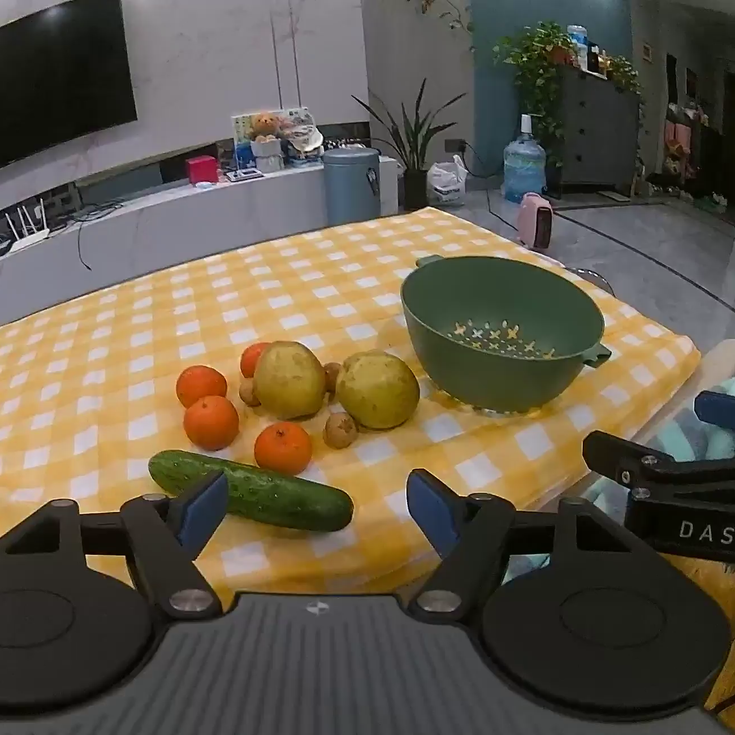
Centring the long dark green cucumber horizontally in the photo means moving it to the right.
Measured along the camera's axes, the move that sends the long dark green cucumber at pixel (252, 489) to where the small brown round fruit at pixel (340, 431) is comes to 6.2 centimetres to the right, 3.3 centimetres up and 5.9 centimetres forward.
